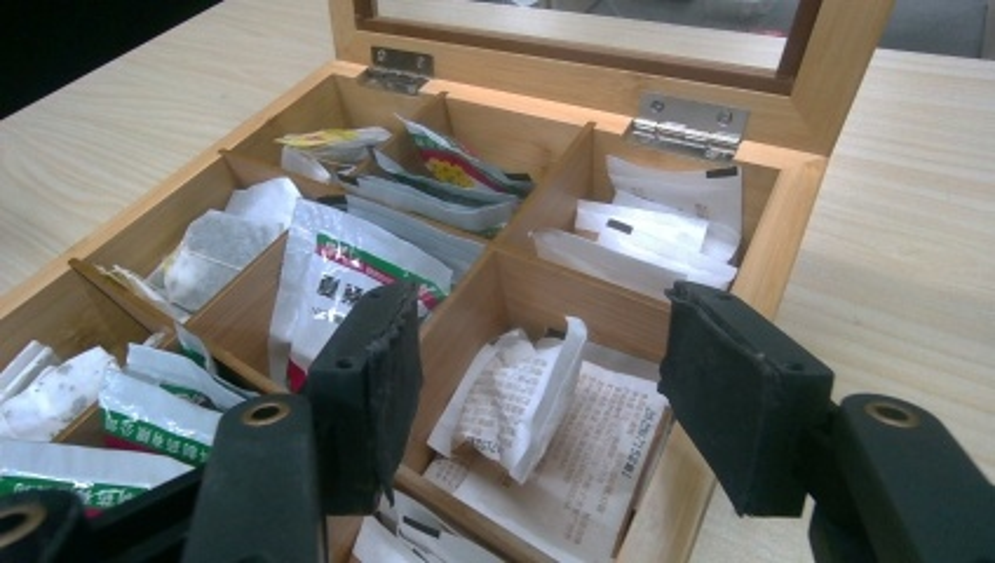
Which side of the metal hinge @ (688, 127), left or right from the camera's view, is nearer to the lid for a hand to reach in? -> left
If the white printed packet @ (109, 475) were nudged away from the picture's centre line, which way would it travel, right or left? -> left
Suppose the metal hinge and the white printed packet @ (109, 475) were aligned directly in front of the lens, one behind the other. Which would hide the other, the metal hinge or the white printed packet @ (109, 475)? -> the white printed packet
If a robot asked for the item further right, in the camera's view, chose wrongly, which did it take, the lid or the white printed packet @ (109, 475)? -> the white printed packet
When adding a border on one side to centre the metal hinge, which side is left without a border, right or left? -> left
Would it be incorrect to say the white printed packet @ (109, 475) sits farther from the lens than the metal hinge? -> yes
